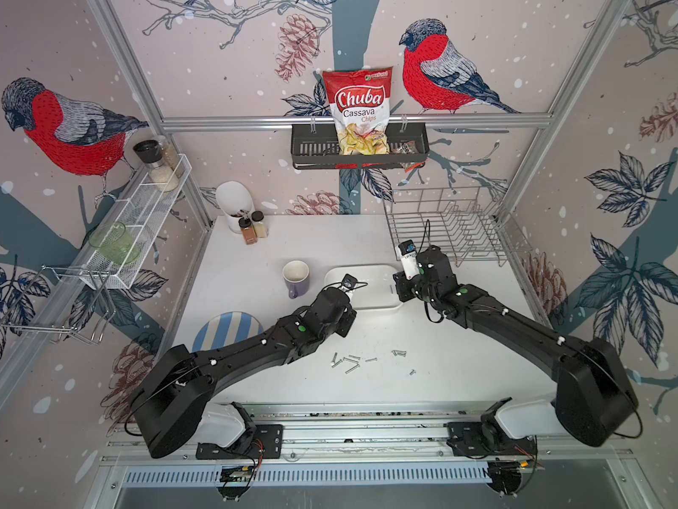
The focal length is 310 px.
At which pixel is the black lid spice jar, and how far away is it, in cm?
(150, 152), 79.9 cm
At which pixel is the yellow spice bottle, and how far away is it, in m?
(262, 230), 1.147 m
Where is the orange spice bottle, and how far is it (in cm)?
(250, 236), 113.0 cm
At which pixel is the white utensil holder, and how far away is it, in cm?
(236, 200), 112.9 cm
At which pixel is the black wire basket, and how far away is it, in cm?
(312, 148), 95.3 cm
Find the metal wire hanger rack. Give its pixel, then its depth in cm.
(77, 303), 68.5 cm
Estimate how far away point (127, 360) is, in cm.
82.5
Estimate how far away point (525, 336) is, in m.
0.500
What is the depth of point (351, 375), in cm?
85.5
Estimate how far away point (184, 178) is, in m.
0.912
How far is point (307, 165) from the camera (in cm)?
92.2
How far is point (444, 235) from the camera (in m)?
1.158
